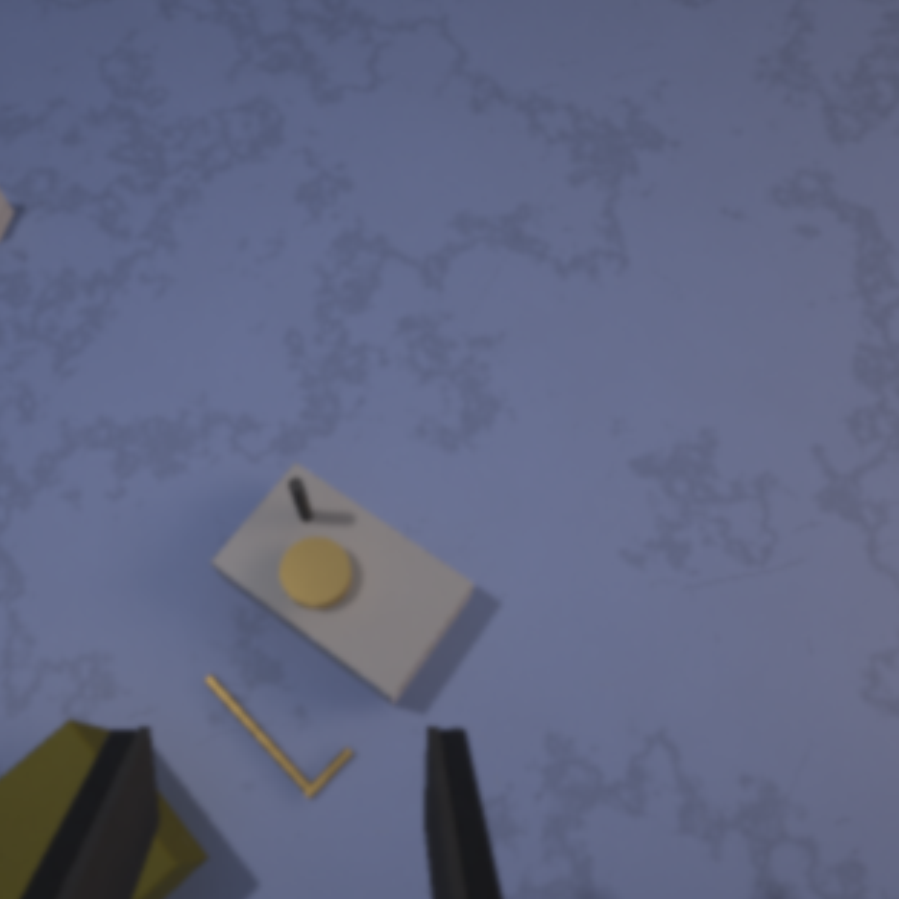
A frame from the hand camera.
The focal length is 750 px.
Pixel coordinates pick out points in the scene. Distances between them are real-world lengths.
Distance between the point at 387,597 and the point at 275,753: 64 millimeters
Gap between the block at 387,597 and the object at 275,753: 20 millimeters
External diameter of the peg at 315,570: 24 millimeters
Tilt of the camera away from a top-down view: 26 deg
